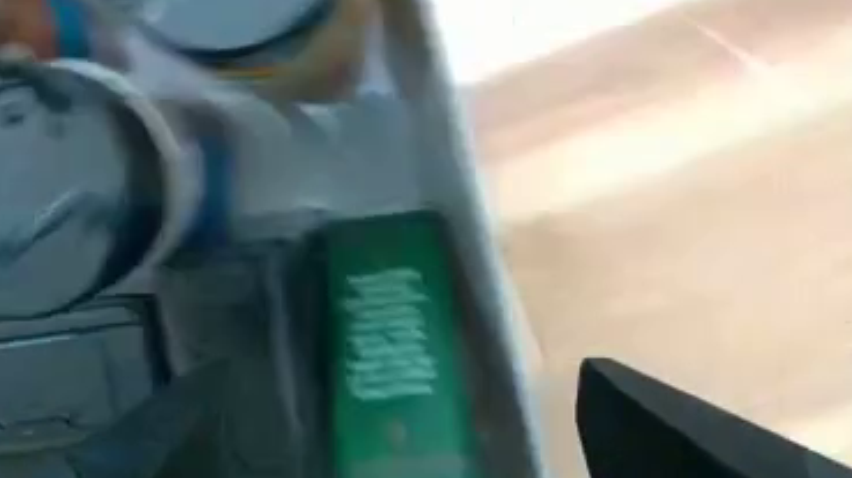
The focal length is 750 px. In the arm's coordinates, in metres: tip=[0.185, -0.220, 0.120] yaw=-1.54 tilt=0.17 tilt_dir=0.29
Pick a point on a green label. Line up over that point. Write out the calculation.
Green label: at (398, 379)
Going straight down, the gripper lands at: (392, 309)
Gap right in the picture ~ 0.001 m
Gap up in the picture ~ -0.013 m
Picture right, in the arm's axes = (cos(yaw), sin(yaw)) = (cos(-1.54), sin(-1.54)) = (0.031, -1.000)
Picture up, in the arm's axes = (-sin(yaw), cos(yaw)) = (1.000, 0.031)
Move = gap right * picture right + gap up * picture up = 0.001 * (0.031, -1.000) + (-0.013) * (1.000, 0.031) = (-0.013, -0.001) m
New position = tip + move = (0.185, -0.220) + (-0.013, -0.001) = (0.172, -0.221) m
Length of the move = sqrt((-0.013)**2 + (-0.001)**2) = 0.013 m
Already lined up (within 0.02 m)? 0.013 < 0.02, so yes
